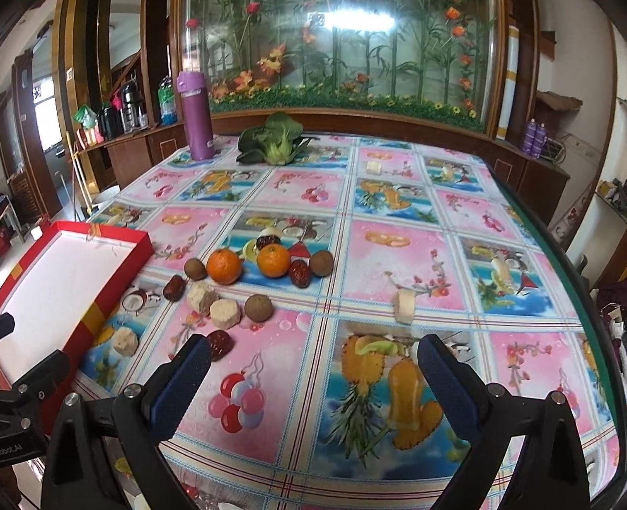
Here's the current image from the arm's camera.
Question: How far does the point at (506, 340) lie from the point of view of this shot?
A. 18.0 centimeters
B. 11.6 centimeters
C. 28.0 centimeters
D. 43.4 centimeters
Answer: A.

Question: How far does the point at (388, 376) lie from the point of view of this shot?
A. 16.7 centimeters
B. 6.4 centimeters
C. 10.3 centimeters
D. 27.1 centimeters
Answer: A.

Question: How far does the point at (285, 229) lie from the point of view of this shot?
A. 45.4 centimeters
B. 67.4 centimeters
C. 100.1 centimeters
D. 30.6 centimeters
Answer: D.

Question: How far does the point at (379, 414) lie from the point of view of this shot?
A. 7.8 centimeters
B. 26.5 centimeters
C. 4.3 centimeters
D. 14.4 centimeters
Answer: D.

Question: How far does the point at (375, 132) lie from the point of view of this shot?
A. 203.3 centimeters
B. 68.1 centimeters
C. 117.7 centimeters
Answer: C.

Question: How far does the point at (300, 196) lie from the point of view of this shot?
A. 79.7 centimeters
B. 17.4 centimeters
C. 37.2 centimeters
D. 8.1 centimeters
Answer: C.

